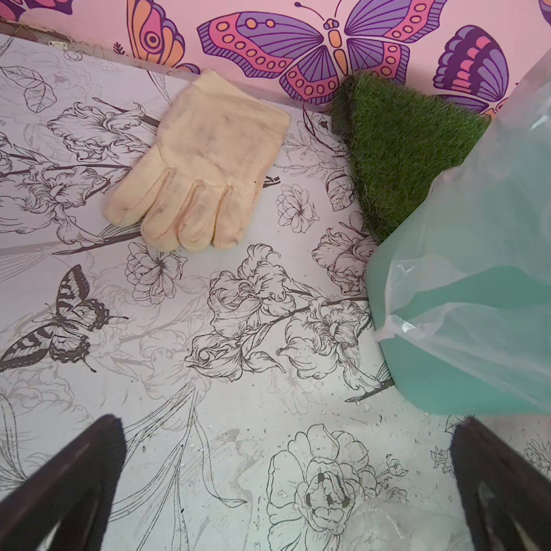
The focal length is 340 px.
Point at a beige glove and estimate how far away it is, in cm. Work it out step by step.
Position in the image: (194, 182)
Opposite edges: (155, 141), (255, 201)
Size in pixels = sqrt((255 - 155)^2 + (201 - 141)^2) = 117 px
Real size ≈ 12.6 cm
Depth = focal length * real size / size in pixels = 340 * 12.6 / 117 = 36.6 cm
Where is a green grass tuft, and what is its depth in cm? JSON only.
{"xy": [407, 134], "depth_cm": 49.2}
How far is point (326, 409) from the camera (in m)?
0.325
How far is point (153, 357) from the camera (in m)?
0.293
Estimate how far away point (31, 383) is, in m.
0.257
